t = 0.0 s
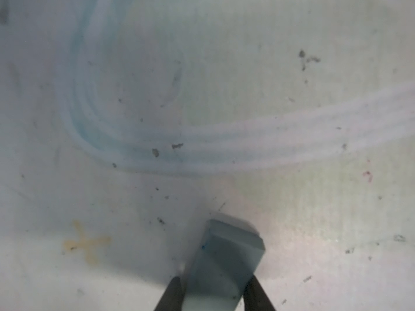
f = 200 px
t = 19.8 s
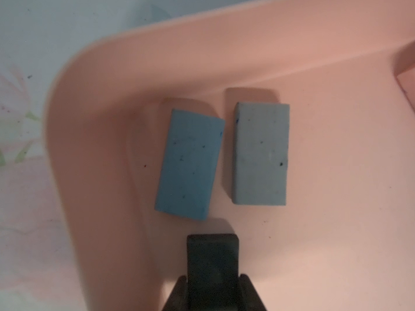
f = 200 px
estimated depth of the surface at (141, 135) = 0.093 metres
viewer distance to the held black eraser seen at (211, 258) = 0.082 metres
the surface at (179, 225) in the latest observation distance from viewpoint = 0.092 metres
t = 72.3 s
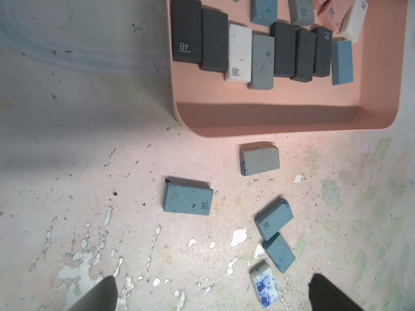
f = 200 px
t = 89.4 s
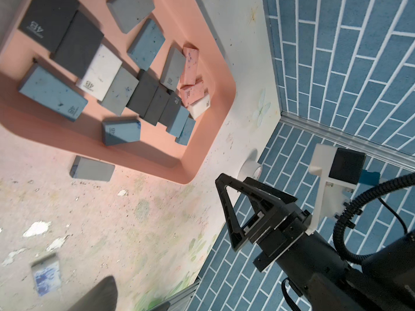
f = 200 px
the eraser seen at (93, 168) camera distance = 0.235 metres
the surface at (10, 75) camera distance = 0.160 metres
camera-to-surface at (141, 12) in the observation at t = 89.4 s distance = 0.207 metres
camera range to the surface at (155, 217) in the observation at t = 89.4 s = 0.385 metres
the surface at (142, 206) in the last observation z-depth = 0.343 metres
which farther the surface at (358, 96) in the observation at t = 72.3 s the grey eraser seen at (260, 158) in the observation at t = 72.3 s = the surface at (358, 96) in the observation at t = 72.3 s
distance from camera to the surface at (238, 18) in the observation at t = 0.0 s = 0.064 metres
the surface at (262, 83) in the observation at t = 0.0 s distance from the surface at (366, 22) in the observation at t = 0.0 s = 0.035 metres
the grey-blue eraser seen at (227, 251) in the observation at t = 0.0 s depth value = 0.078 metres
